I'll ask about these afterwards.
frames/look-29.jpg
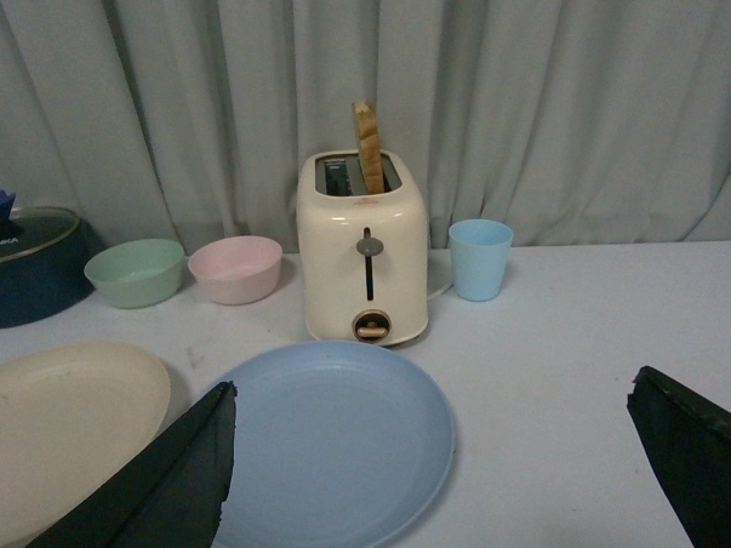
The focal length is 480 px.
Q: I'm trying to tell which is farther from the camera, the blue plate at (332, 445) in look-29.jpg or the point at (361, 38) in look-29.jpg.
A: the point at (361, 38) in look-29.jpg
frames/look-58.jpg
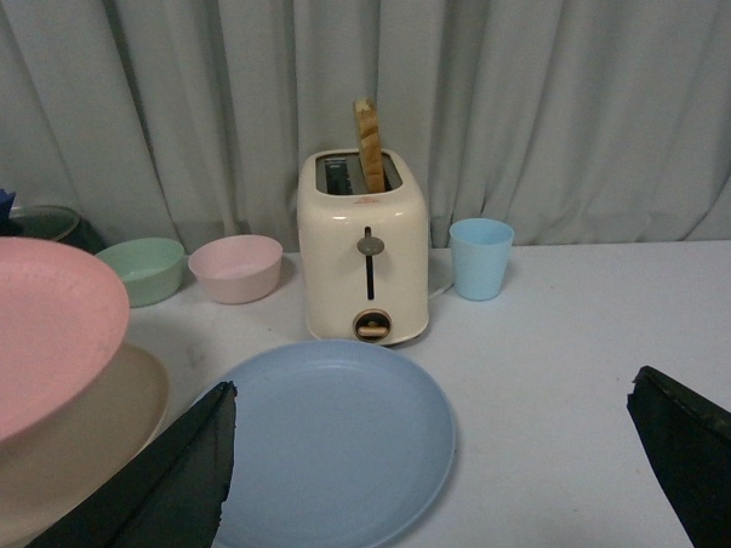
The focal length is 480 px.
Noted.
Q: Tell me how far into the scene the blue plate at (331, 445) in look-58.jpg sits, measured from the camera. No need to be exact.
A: about 404 mm
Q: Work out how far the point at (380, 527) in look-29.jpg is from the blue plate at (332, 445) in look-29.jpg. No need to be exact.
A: about 86 mm
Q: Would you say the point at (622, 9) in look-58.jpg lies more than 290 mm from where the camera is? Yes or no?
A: yes
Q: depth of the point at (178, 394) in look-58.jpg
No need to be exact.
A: about 467 mm
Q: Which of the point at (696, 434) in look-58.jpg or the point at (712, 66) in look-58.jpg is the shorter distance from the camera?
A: the point at (696, 434) in look-58.jpg
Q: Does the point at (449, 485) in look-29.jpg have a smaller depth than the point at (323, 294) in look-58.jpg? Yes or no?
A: yes
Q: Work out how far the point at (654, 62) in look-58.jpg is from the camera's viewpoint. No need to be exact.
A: about 563 mm
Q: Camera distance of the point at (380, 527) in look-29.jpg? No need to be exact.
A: about 336 mm
